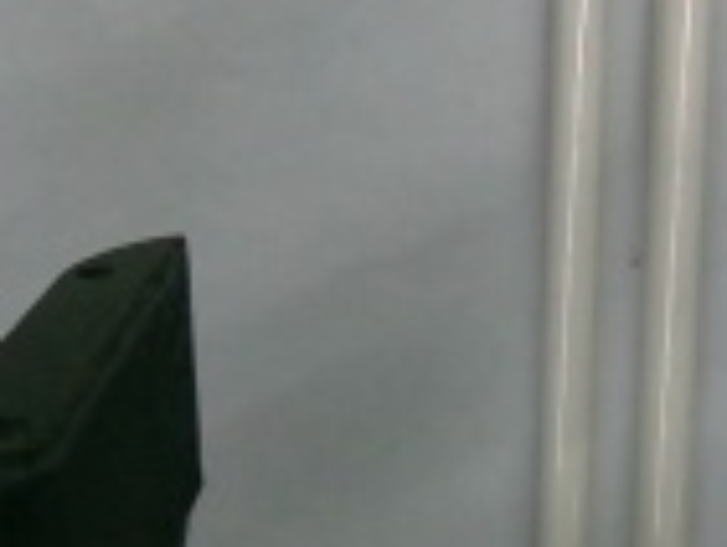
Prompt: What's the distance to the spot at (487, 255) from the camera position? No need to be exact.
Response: 14 centimeters

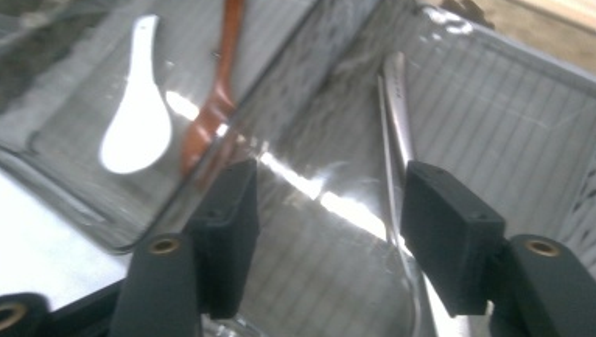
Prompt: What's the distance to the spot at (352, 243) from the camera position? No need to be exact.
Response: 20 centimeters

